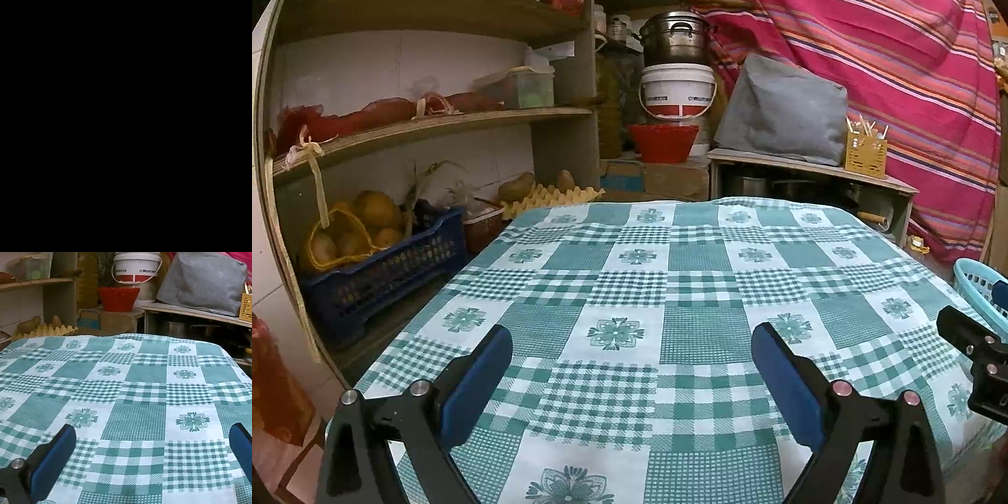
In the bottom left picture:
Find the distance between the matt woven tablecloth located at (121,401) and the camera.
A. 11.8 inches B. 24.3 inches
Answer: A. 11.8 inches
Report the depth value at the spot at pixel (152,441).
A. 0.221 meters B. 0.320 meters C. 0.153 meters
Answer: A. 0.221 meters
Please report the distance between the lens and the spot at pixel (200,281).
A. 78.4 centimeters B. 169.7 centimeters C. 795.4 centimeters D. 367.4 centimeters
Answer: A. 78.4 centimeters
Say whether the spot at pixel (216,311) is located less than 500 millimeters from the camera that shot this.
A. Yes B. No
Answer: B. No
